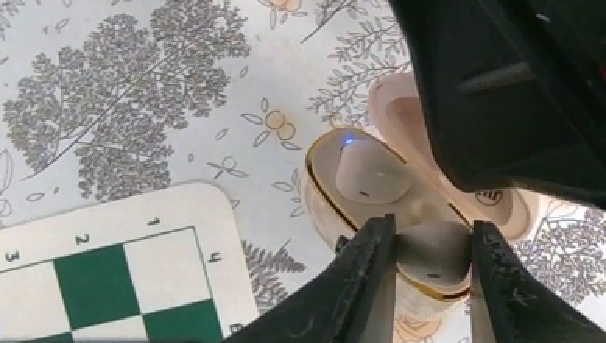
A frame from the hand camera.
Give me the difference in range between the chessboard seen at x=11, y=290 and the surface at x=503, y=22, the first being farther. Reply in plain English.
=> Measured from the camera, the chessboard seen at x=11, y=290 sits behind the surface at x=503, y=22 by 29.1cm.
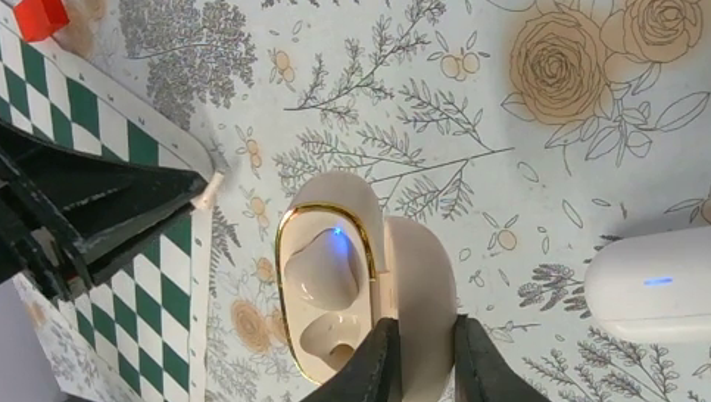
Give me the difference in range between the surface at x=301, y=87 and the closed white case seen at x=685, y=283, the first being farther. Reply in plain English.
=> Measured from the camera, the surface at x=301, y=87 sits behind the closed white case seen at x=685, y=283 by 13.7cm.
